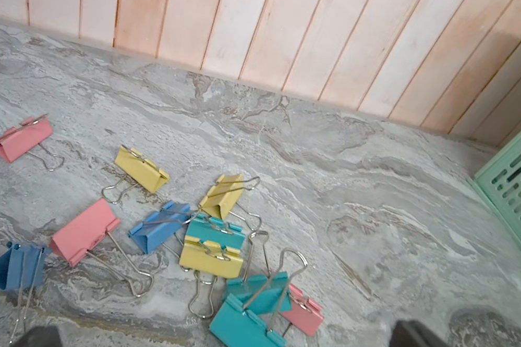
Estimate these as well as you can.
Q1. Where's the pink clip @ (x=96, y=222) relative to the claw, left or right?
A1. left

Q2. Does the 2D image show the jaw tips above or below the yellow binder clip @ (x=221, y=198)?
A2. below

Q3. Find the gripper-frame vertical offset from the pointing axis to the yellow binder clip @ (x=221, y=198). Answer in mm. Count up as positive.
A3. -110

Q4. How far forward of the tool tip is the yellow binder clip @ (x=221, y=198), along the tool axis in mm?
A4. 209

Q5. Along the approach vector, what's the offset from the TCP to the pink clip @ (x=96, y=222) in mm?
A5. 159

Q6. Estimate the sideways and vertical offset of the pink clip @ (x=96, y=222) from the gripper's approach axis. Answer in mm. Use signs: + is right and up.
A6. -103, -96

